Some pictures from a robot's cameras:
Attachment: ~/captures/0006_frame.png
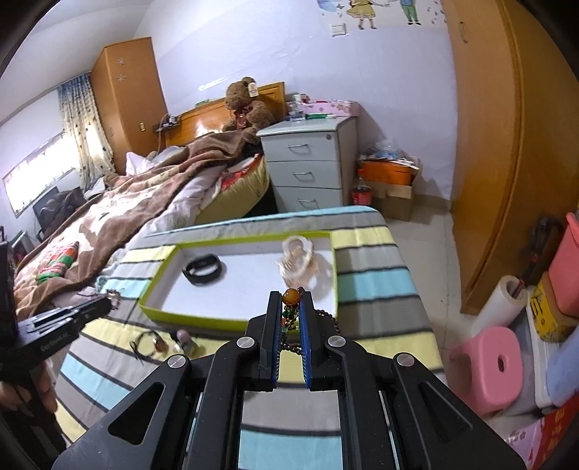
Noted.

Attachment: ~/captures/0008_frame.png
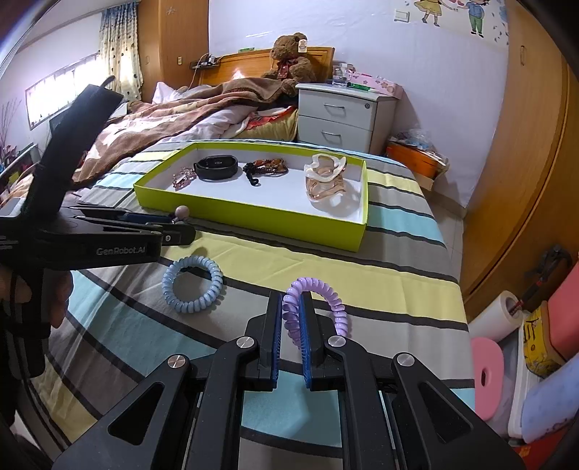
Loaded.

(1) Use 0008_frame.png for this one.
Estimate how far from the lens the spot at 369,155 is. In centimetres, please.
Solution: It's roughly 37.8 cm from the lens.
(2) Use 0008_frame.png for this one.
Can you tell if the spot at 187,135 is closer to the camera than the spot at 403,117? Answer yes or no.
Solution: Yes
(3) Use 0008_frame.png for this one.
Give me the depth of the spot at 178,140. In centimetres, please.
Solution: It's 61.2 cm away.
